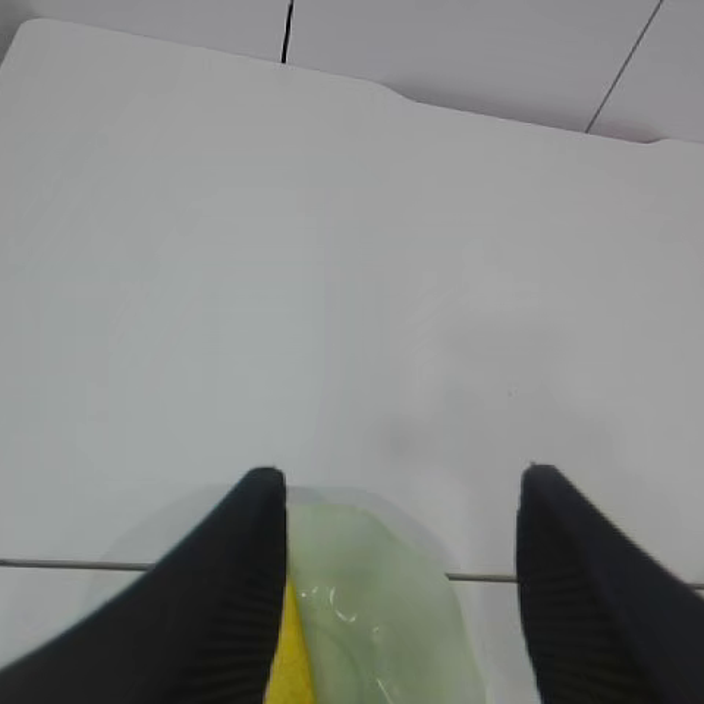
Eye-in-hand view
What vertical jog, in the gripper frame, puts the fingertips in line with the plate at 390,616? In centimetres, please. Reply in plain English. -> The TCP, moving up or down in gripper coordinates to center on the plate at 390,616, needs to go 28.1 centimetres down.
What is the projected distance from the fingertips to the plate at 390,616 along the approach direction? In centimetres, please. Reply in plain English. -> Moving straight along its axis, the tool tip reaches the level of the plate at 390,616 after 28.1 centimetres.
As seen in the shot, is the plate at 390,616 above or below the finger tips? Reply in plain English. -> In the shot, the plate at 390,616 is below the finger tips.
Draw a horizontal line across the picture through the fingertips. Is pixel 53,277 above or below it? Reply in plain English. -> In the picture, pixel 53,277 is above the fingertips.
